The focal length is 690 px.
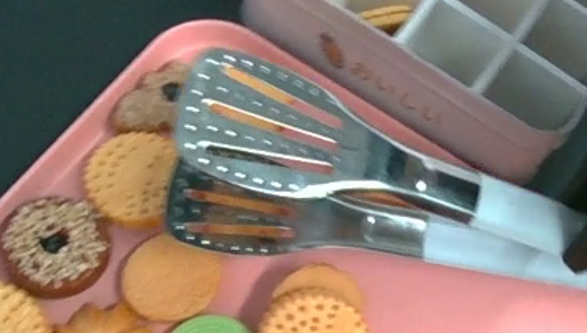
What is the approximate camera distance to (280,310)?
0.914ft

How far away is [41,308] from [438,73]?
7.91 inches

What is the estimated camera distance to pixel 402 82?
332 mm

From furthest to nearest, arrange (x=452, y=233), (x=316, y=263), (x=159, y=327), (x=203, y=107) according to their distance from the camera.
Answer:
(x=316, y=263) → (x=159, y=327) → (x=452, y=233) → (x=203, y=107)

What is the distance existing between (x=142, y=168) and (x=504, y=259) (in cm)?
16.7

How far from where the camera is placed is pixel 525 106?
34.2 centimetres

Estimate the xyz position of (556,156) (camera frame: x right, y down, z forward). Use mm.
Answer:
(144, -6, 362)

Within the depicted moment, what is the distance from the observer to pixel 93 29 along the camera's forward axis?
1.221 ft

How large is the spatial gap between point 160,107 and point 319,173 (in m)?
0.129

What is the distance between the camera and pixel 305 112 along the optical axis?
240 millimetres

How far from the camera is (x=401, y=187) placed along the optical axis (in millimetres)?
238

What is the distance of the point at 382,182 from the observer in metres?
0.236

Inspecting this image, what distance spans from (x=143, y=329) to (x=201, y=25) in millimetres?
158

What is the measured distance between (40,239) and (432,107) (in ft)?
0.608

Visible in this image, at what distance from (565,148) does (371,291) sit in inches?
5.59

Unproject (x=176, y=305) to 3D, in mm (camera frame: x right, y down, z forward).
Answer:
(-50, 60, 297)

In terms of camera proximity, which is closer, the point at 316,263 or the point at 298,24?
the point at 316,263

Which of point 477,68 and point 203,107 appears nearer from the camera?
point 203,107

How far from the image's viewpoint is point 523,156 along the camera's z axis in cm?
31.7

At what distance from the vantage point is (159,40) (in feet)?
1.167

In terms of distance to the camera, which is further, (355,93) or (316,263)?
(355,93)

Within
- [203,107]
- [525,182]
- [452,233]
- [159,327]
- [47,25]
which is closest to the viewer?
[203,107]

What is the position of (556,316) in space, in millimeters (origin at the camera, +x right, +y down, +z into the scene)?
(128, 72, 315)
